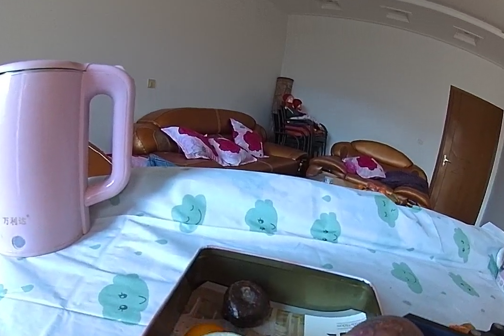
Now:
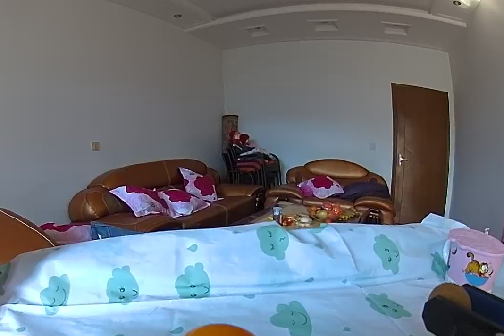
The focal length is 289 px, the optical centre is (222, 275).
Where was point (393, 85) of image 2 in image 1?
[453, 88]
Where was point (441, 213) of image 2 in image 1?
[475, 222]
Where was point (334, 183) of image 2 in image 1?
[378, 166]
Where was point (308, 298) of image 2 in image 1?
[411, 263]
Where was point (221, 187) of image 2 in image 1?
[266, 145]
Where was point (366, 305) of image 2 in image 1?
[450, 279]
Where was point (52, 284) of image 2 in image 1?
[186, 202]
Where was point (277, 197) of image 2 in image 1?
[320, 166]
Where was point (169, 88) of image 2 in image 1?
[232, 40]
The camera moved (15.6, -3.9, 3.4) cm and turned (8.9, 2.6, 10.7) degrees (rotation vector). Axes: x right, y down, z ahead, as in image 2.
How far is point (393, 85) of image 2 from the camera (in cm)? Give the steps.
Match in image 1: (453, 88)
Lens distortion: too large to triangulate
Depth by eye ~ 284.9 cm
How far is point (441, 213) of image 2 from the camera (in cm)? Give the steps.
Match in image 1: (475, 222)
Lens distortion: too large to triangulate
Depth by eye ~ 318.4 cm
